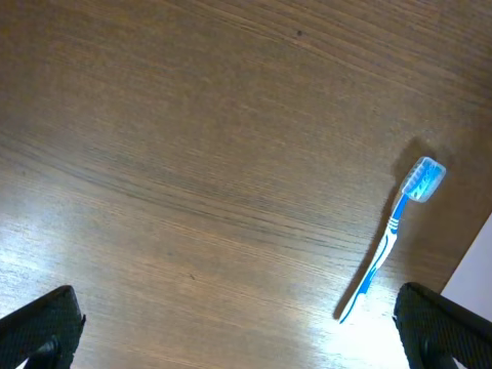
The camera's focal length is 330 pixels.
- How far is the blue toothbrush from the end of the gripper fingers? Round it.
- Something like 24cm.
